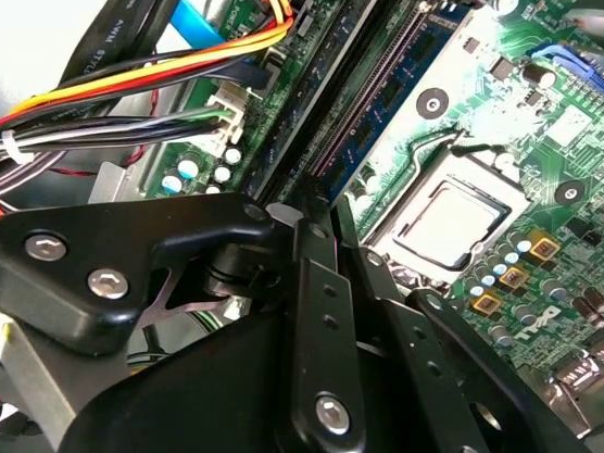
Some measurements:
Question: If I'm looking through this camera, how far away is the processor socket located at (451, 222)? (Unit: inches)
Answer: 7.2 inches

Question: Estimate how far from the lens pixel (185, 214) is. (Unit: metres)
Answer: 0.102 metres

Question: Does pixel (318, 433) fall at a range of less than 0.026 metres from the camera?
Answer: no

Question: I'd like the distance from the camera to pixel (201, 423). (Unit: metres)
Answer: 0.062 metres

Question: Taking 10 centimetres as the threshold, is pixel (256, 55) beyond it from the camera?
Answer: yes

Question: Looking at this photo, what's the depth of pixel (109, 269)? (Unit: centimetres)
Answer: 7.5 centimetres

